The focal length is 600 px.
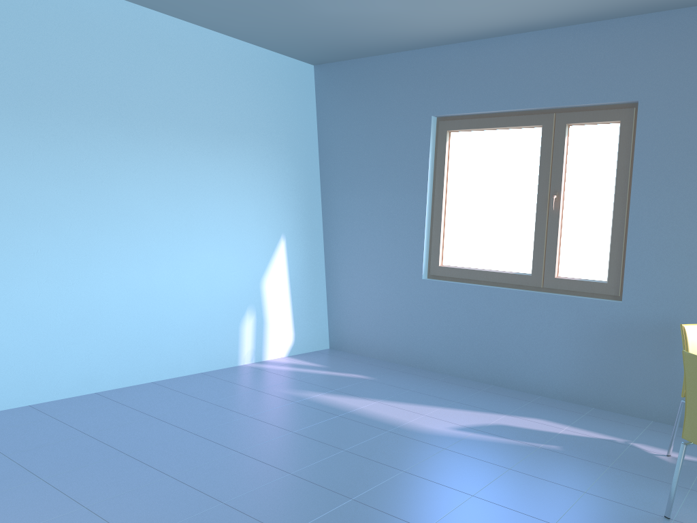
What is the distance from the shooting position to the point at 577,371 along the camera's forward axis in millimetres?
4018

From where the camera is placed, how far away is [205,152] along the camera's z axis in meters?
4.38

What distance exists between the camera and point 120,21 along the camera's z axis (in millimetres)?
3898

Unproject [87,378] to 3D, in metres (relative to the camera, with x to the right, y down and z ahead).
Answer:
(-1.60, 0.72, 3.71)

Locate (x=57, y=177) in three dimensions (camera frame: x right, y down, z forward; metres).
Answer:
(-1.70, -0.49, 3.52)

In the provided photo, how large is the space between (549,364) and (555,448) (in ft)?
3.34

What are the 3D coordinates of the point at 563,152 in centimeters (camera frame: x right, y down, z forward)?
(146, -74, 409)

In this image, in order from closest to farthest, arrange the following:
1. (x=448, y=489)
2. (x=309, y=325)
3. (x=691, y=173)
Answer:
(x=448, y=489) < (x=691, y=173) < (x=309, y=325)

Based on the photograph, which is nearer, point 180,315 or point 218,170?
point 180,315

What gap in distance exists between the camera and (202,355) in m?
4.34

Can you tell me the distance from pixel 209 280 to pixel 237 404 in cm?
106

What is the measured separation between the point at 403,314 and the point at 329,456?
206 centimetres

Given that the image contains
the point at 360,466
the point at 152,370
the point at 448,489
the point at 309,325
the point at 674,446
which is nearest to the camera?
the point at 448,489

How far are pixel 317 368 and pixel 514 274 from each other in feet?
5.37

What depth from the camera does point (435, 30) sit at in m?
4.23

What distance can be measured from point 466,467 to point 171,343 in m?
2.21

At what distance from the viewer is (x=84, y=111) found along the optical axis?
3670mm

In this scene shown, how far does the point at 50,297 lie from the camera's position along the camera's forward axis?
138 inches

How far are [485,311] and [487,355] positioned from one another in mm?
324

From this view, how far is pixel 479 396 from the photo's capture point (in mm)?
4091

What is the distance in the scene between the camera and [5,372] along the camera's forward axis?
11.0 ft

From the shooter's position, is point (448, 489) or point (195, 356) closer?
point (448, 489)

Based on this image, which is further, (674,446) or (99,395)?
(99,395)
